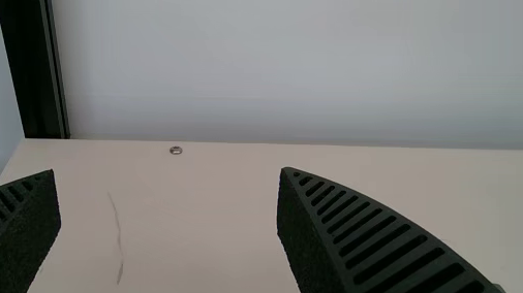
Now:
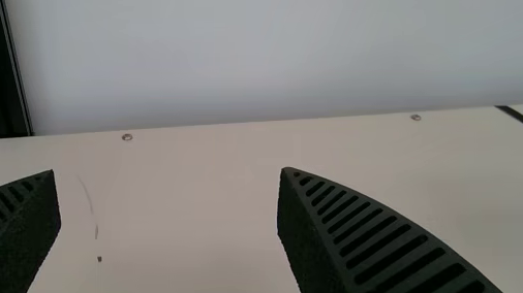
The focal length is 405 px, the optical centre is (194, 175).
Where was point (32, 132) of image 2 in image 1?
[67, 134]
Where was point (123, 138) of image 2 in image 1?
[171, 151]
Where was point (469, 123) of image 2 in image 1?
out of view
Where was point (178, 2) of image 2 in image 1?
out of view
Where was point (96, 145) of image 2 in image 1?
[136, 158]
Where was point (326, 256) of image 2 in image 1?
on the gripper
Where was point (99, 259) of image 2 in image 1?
out of view
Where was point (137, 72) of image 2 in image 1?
[193, 76]
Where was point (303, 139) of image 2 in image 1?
[390, 172]
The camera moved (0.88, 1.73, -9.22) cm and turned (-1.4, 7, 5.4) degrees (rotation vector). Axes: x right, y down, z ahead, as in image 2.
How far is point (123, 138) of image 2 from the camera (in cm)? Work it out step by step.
Same point in image 1: (171, 151)
Lens distortion: small
Without the rotation = (171, 151) rotated by (1.4, -7, -5.4) degrees = (118, 145)
Shift in y = 145 - 138 = 7 px, too small to triangulate
Estimated depth ≈ 53.1 cm
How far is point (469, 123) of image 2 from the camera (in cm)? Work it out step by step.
Same point in image 1: out of view, so can't triangulate
Estimated depth ≈ 61.2 cm
